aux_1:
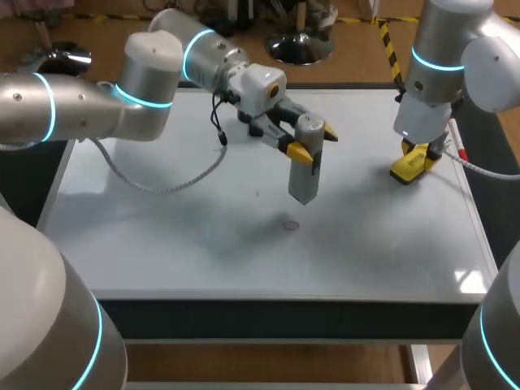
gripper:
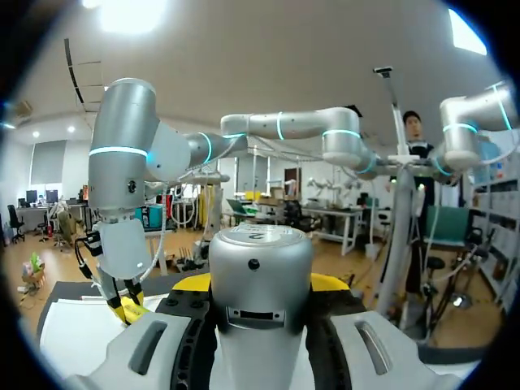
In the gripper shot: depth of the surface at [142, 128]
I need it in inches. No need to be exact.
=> Close to 7 inches.
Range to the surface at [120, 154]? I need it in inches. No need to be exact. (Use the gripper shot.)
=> Approximately 6 inches.
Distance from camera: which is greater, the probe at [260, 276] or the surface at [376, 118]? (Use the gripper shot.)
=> Probably the surface at [376, 118].
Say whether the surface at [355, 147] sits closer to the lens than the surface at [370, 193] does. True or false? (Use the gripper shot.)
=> True
